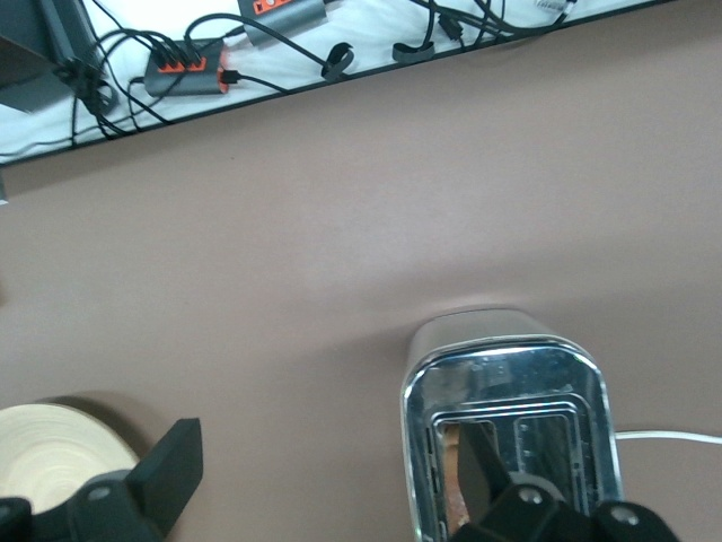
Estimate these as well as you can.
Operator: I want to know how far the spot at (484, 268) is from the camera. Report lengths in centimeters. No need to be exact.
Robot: 50
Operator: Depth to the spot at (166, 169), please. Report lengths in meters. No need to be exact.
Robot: 0.55
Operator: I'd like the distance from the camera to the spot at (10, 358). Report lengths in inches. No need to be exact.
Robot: 23
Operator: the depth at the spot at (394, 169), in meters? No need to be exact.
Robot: 0.51
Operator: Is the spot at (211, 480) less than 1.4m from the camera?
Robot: Yes.
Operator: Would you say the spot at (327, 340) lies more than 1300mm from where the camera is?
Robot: No.
